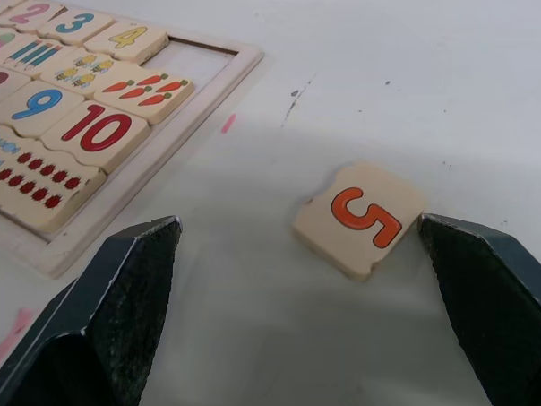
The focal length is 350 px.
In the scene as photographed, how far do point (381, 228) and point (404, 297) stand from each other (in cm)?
1.9

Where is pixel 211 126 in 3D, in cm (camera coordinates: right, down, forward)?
(-2.3, -3.0, 13.6)

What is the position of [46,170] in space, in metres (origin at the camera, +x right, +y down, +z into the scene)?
(-0.079, -0.011, 0.122)

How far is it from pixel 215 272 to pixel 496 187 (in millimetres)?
90

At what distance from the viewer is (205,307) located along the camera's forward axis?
9.4cm

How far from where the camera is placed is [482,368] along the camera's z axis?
0.076 m

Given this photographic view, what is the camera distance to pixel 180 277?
0.099 metres

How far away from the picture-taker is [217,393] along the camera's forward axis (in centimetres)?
8.1

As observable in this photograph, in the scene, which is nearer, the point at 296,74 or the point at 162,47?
the point at 296,74

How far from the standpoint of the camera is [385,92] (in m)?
0.139

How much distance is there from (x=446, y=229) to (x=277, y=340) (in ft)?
0.166

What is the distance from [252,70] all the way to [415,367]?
0.129 metres

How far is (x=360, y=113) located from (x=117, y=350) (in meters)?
0.112

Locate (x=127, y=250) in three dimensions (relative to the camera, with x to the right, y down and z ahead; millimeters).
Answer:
(-30, 10, 72)

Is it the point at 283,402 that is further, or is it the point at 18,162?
the point at 18,162

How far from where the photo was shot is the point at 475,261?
3.00 inches

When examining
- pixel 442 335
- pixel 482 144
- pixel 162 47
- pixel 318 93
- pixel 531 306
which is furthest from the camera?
pixel 162 47

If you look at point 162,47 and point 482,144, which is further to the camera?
point 162,47

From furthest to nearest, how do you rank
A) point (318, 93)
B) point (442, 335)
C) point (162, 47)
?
point (162, 47) → point (318, 93) → point (442, 335)

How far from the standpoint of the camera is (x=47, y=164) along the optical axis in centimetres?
12.4

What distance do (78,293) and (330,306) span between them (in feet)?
0.195

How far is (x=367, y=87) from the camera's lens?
14.2 cm

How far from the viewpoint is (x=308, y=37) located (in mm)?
167
